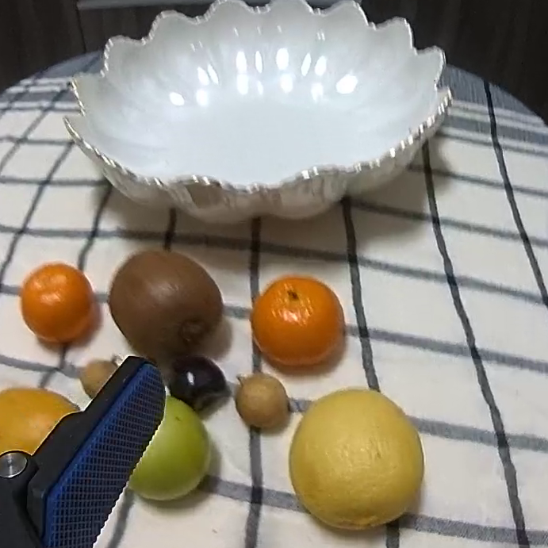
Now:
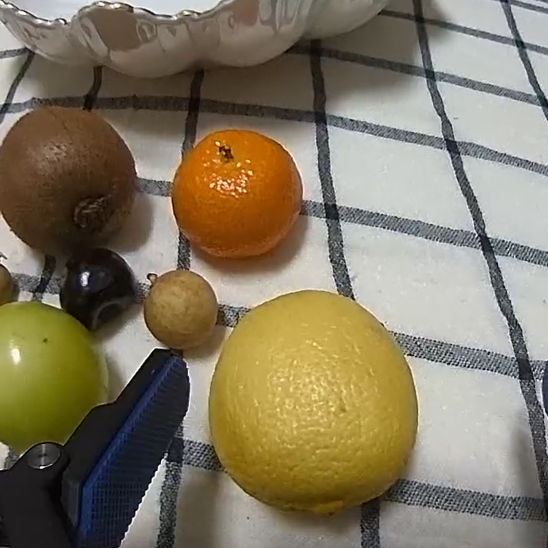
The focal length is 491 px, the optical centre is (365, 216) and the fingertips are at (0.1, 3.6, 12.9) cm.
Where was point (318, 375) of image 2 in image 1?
[362, 436]
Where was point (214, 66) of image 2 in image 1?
[271, 217]
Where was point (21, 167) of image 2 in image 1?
[141, 297]
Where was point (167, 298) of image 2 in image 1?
[256, 393]
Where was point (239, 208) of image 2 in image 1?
[303, 332]
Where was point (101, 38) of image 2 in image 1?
[192, 200]
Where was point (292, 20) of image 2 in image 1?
[335, 191]
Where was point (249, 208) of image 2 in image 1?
[309, 332]
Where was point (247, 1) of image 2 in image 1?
[303, 183]
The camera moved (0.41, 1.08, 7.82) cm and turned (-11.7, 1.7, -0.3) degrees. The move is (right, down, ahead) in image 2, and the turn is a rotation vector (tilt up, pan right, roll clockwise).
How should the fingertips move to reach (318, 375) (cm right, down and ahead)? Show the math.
In image 1: (362, 436)
Lens distortion: too large to triangulate
Depth ≈ 10.5 cm
Right of the camera ≈ -1.1 cm
Down from the camera ≈ 3.6 cm
Offset = (right, down, depth) - fingertips = (-1.1, 3.6, 10.5) - (0.1, 3.6, 12.9) = (-1.2, 0.0, -2.4) cm
Between the fingers? yes
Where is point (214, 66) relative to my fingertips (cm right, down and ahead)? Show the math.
In image 1: (271, 217)
Lens distortion: too large to triangulate
Depth ≈ 21.5 cm
Right of the camera ≈ -7.1 cm
Down from the camera ≈ -7.1 cm
Offset = (right, down, depth) - fingertips = (-7.1, -7.1, 21.5) - (0.1, 3.6, 12.9) = (-7.2, -10.7, 8.6) cm
Between the fingers? no
